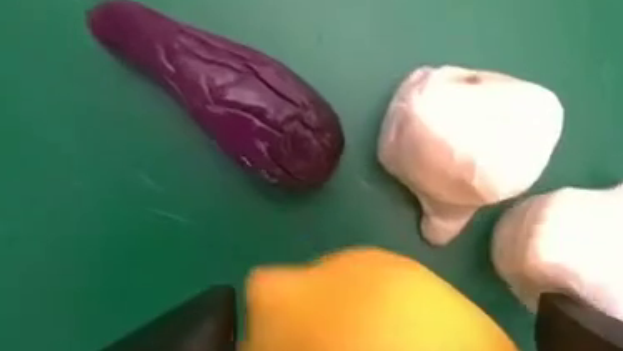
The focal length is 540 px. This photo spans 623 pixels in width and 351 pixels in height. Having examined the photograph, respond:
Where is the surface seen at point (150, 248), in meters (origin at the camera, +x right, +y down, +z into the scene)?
(-0.036, 0.017, 0.123)

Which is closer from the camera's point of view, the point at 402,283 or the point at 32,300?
the point at 402,283

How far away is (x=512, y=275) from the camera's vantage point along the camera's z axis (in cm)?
11.1

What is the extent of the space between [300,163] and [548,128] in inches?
1.91

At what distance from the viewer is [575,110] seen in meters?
0.124

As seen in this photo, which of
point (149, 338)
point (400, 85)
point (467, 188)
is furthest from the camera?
point (400, 85)

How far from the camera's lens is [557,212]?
0.332 feet

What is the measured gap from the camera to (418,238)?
125 mm

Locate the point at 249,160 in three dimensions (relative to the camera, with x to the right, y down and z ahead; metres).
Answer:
(-0.012, -0.003, 0.111)

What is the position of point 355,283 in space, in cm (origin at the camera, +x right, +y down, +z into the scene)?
(0.8, 1.9, 9.4)

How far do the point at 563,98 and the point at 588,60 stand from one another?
0.010m

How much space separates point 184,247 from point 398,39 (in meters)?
0.068

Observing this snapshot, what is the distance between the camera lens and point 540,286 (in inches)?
4.09

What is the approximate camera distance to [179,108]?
123 mm

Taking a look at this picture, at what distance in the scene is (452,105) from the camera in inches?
4.02

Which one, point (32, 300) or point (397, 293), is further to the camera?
point (32, 300)

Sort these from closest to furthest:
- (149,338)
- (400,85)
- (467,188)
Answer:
(149,338)
(467,188)
(400,85)

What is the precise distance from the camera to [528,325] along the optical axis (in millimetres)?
126

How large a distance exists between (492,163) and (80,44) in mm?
90

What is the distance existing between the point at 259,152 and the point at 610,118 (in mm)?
83

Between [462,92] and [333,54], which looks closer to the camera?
[462,92]

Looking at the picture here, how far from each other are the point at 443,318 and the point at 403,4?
7.2 cm

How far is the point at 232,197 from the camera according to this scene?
4.86 inches
